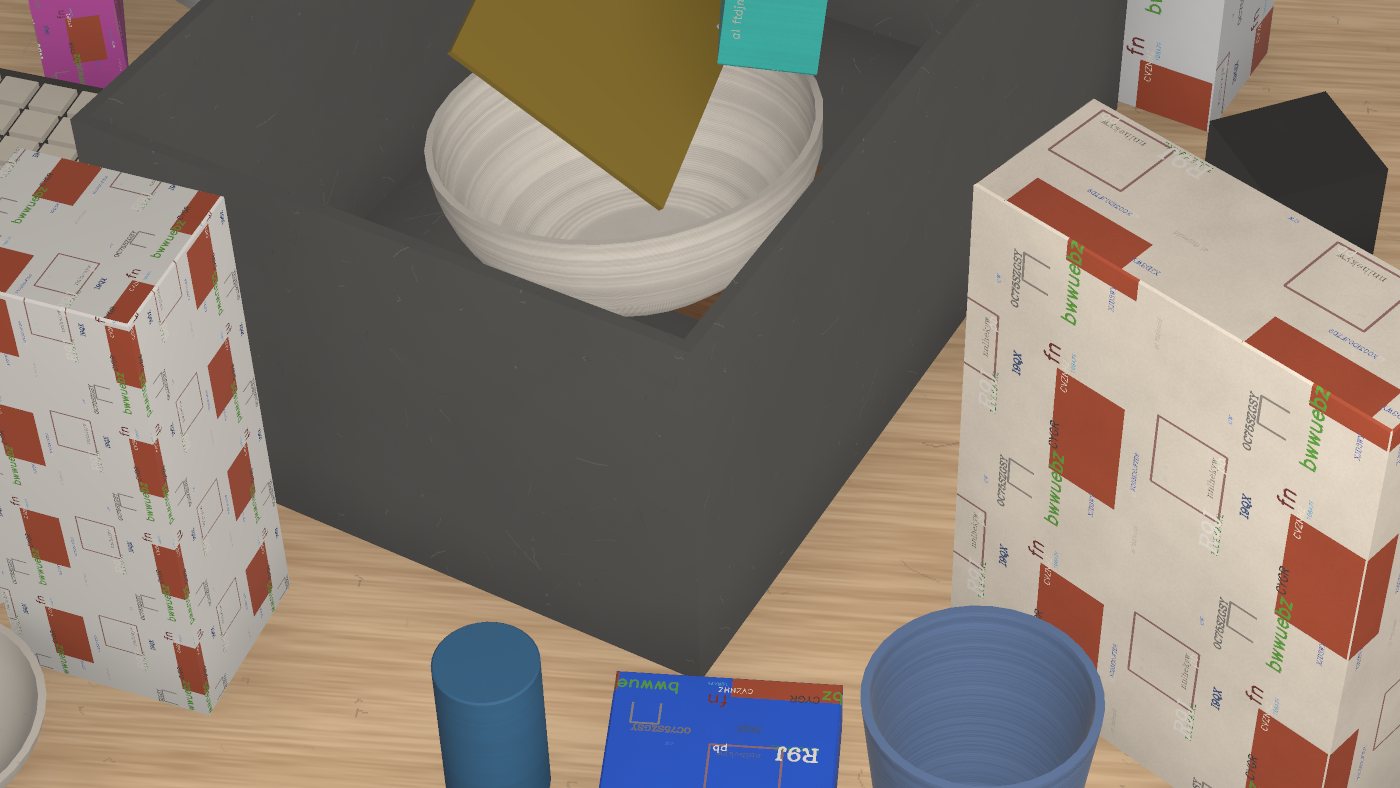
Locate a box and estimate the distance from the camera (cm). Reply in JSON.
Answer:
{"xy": [129, 434], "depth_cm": 104.1}

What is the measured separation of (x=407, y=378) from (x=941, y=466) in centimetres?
23.1

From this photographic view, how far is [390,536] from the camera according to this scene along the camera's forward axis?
1192mm

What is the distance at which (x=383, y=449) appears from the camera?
1.157 meters

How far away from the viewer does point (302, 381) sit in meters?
1.155

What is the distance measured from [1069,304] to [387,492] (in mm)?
301

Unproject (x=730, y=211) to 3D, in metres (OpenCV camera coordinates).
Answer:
(0.011, -0.068, 1.141)

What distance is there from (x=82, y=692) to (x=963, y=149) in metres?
0.398

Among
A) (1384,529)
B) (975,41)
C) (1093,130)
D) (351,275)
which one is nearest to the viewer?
(1384,529)

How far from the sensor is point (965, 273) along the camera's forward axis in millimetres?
1266

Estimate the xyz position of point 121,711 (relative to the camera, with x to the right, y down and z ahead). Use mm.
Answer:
(-215, 118, 1144)

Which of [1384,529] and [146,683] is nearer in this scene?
[1384,529]

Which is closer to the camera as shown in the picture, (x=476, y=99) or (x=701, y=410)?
(x=701, y=410)

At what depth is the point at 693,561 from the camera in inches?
43.42

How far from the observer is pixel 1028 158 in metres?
1.015

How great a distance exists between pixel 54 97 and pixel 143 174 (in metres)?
0.273

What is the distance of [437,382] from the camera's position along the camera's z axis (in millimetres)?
1112

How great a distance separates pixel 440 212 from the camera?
4.384 feet
